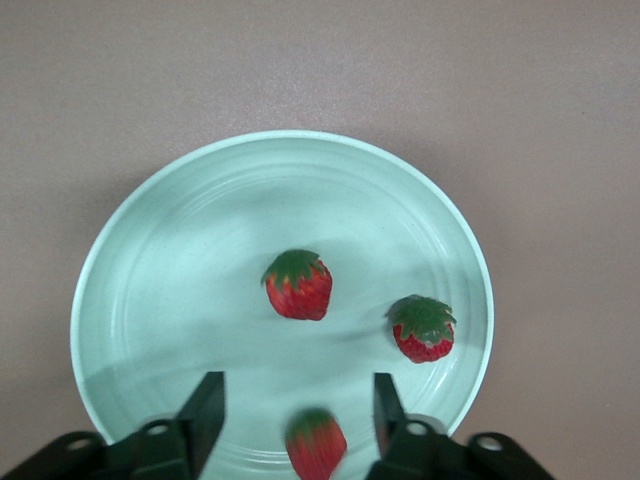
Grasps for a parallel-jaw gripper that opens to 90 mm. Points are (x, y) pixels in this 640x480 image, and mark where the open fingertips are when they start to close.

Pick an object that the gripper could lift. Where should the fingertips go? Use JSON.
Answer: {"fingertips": [[245, 299], [349, 265]]}

